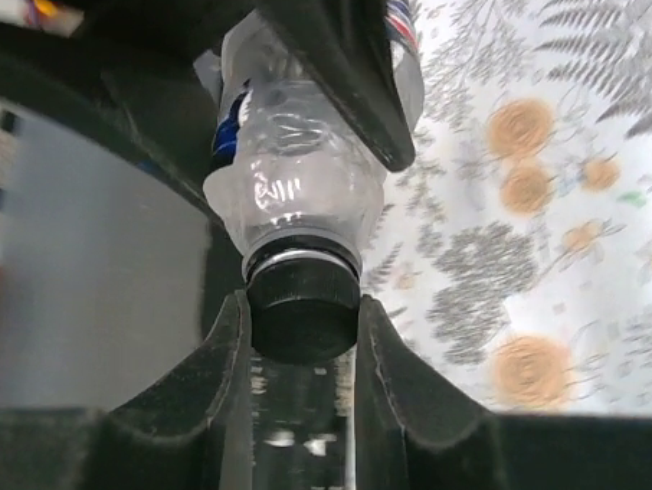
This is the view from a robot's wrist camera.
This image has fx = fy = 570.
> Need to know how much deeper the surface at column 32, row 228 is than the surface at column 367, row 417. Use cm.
55.6 cm
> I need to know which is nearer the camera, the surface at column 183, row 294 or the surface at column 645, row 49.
the surface at column 645, row 49
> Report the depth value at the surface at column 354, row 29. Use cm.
16.2 cm
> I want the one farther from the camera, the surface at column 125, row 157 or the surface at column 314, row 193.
the surface at column 125, row 157
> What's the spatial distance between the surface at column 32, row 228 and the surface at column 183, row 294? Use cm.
29.4 cm
